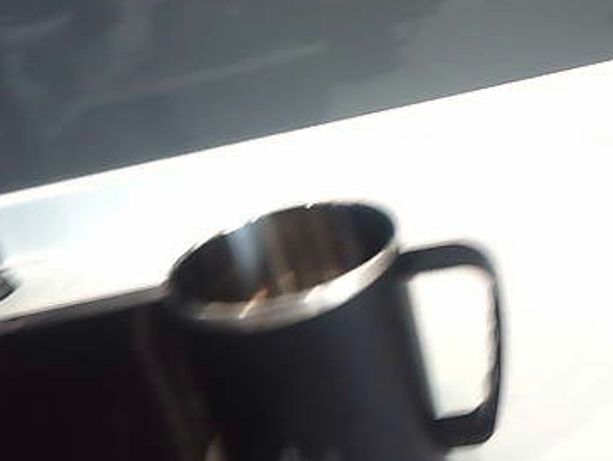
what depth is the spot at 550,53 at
589 millimeters.
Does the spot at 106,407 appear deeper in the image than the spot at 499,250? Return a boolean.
True
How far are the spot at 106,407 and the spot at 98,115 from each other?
231 millimeters.
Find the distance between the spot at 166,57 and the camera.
614 millimeters.
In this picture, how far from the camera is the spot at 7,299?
606 millimeters.
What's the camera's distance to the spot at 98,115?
638 millimeters.
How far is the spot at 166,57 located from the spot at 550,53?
301 millimeters.
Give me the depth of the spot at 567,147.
599 millimeters.
